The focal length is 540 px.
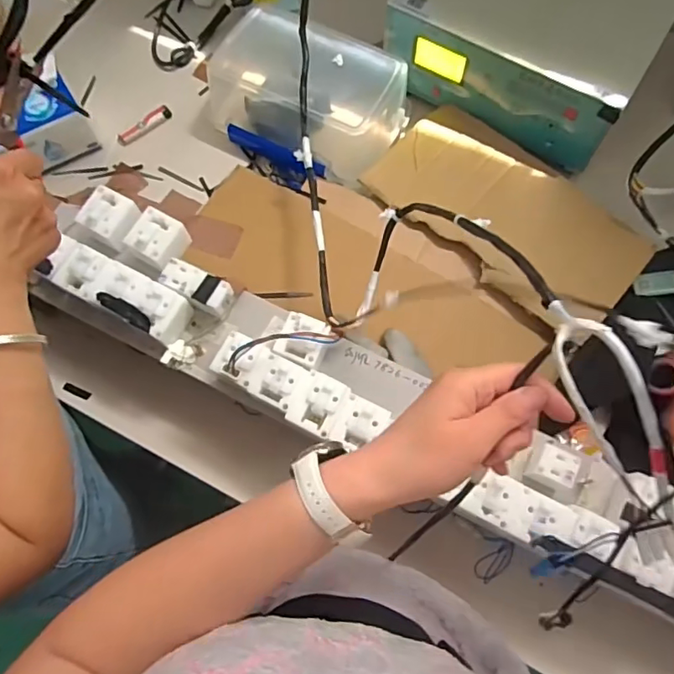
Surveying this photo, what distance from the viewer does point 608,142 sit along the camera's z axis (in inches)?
31.06

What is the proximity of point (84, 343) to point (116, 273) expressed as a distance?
164mm

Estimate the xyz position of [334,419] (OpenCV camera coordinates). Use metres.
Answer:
(-0.003, 0.080, 0.515)

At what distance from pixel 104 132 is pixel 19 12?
1.327ft

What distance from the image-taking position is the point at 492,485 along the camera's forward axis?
0.49 meters

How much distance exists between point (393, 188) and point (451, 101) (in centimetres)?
16.3

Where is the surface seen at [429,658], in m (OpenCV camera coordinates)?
(0.057, 0.199, 0.328)

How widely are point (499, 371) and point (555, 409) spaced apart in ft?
0.13

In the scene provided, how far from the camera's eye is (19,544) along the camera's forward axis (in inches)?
14.82

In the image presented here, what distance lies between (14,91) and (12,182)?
0.07 m

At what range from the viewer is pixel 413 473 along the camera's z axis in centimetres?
31.0

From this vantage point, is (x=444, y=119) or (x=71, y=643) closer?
(x=71, y=643)

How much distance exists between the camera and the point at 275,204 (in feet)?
2.31

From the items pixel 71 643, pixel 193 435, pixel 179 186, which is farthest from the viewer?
pixel 179 186

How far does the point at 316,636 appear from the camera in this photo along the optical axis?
0.32 m

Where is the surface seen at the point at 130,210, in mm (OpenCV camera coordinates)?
(-226, -138, 595)

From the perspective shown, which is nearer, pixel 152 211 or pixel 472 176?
pixel 152 211

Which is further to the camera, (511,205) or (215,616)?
(511,205)

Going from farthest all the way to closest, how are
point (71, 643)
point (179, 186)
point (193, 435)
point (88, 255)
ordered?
point (179, 186) → point (193, 435) → point (88, 255) → point (71, 643)

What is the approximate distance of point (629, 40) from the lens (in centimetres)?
89.9

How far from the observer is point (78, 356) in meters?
0.67

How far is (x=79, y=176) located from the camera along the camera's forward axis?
0.77 m

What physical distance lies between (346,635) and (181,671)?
11.0 cm
